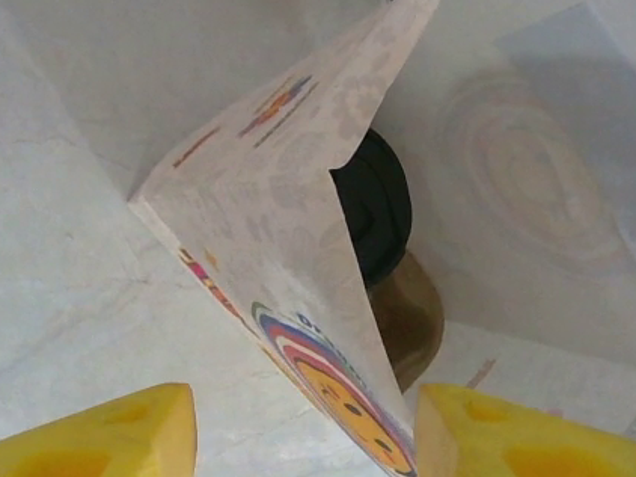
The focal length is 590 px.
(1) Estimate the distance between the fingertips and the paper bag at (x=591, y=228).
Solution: 19.3cm
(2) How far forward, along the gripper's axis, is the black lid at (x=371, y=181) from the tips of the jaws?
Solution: 18.2cm
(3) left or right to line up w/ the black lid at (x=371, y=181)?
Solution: right
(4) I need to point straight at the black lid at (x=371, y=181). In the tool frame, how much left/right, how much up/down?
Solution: right: 3.3cm, down: 4.4cm
